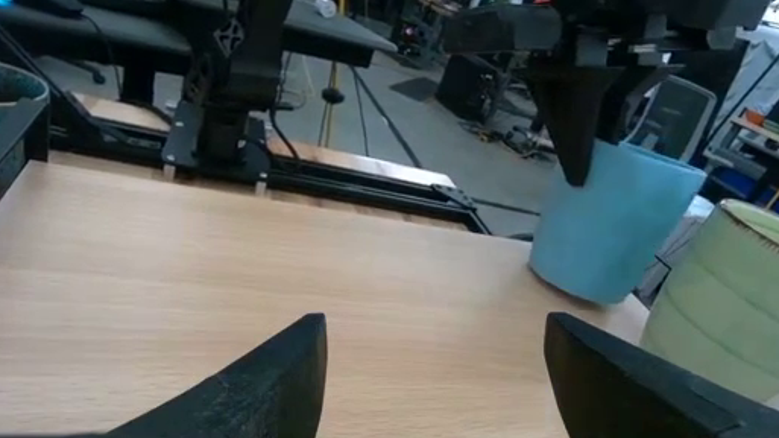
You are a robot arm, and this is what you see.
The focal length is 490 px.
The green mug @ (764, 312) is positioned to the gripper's right.
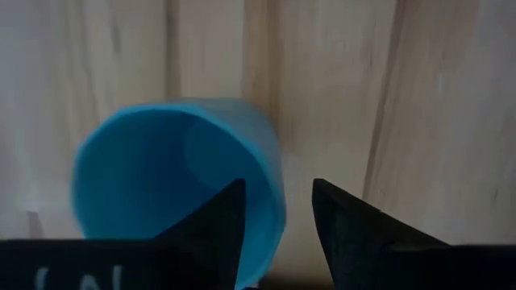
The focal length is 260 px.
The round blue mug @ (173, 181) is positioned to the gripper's left.
